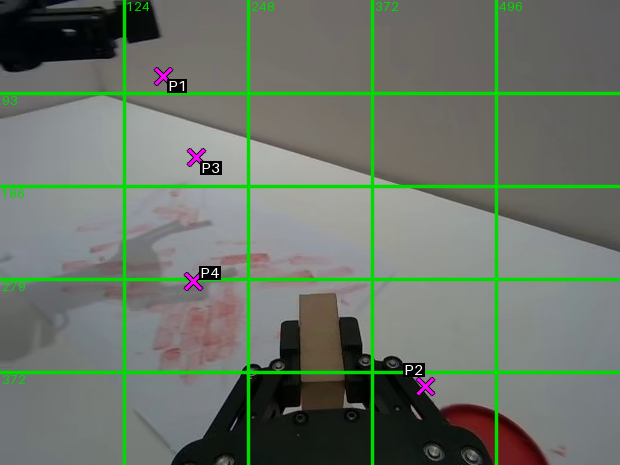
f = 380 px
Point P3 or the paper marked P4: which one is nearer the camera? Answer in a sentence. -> The paper marked P4 is the nearer one.
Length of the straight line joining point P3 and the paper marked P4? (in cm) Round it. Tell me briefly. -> 24 cm
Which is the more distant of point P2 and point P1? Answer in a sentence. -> It's point P1.
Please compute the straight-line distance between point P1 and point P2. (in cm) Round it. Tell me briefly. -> About 60 cm, straight-line.
